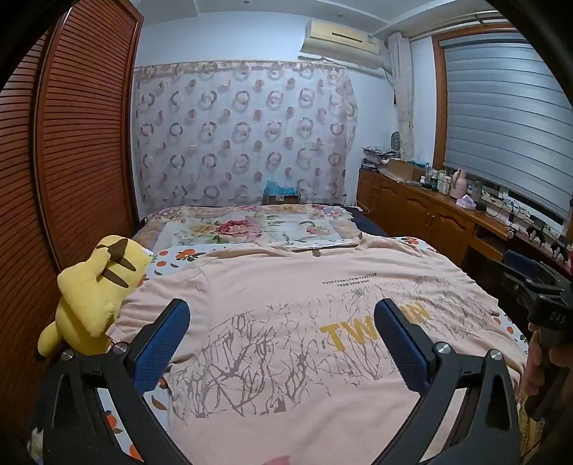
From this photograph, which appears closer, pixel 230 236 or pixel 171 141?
pixel 230 236

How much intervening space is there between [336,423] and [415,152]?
7.974ft

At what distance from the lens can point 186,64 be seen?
1475 mm

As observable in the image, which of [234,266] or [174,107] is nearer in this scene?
[234,266]

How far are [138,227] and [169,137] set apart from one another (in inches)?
44.25

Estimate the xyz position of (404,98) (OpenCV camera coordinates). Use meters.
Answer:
(1.287, -1.481, 1.693)

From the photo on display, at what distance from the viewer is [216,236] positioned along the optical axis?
1.094 metres

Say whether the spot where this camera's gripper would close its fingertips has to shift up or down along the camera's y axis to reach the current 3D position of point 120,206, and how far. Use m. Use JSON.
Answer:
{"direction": "up", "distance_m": 0.223}

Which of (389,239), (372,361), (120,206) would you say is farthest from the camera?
(120,206)

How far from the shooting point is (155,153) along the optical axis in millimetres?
1794

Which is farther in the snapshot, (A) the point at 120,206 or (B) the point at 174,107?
(B) the point at 174,107

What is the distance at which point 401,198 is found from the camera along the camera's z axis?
1690mm

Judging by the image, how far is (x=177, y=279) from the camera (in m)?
0.356

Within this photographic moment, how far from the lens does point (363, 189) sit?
2.283 meters

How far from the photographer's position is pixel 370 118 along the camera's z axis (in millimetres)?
2066

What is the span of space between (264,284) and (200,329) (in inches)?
5.29

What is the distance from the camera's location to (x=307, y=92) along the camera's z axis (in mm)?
1840

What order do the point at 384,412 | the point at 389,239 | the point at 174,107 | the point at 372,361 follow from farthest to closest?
1. the point at 174,107
2. the point at 389,239
3. the point at 372,361
4. the point at 384,412

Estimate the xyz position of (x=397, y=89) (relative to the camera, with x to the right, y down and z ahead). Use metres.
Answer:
(1.235, -1.608, 1.704)

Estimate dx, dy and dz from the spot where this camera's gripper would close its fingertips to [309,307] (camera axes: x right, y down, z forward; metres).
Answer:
(0.042, 0.064, 0.187)

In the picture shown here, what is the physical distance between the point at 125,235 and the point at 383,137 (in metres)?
2.636

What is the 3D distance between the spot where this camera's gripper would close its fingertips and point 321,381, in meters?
0.149

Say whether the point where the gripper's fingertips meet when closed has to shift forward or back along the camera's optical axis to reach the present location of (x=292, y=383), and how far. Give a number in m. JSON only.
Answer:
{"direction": "forward", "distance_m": 0.073}

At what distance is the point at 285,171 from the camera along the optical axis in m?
2.161

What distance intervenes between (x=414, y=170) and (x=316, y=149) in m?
0.992

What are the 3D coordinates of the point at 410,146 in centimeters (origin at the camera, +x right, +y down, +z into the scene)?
(133.8, -98.0, 187.0)

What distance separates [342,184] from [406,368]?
7.941 feet
